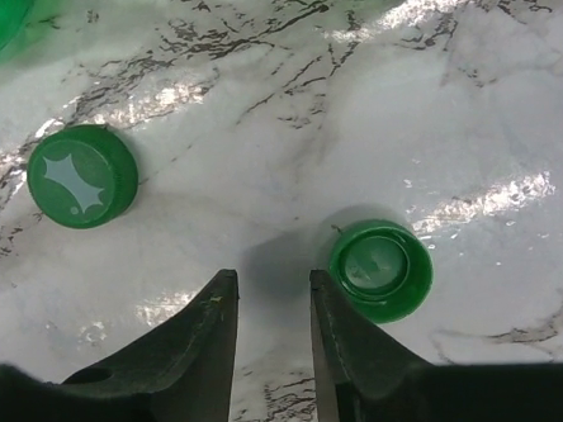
From the look of it, the spot at column 408, row 132 is 147 mm from the camera.
From the look of it, the spot at column 528, row 250 is 154 mm from the camera.
The spot at column 544, row 57 is at a depth of 139 mm.
The spot at column 526, row 17 has a depth from the camera of 137 mm.
